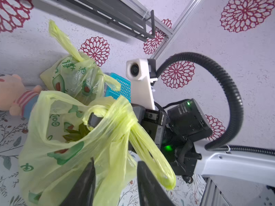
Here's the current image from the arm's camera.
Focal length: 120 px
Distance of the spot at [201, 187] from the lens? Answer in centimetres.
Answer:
Approximately 63.5 cm.
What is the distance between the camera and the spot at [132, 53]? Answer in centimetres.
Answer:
69.6 cm from the camera.
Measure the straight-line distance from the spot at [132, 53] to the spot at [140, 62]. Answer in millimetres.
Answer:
Around 559 mm, point to point.
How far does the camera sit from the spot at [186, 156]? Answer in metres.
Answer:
I'd estimate 0.244 m.
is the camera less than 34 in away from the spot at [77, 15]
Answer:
yep
